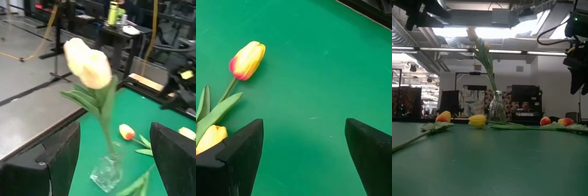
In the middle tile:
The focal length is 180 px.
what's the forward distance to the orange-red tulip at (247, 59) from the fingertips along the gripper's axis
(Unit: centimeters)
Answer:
11.0 cm.
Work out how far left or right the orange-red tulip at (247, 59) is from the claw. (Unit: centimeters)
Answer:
Left: 5.7 cm.
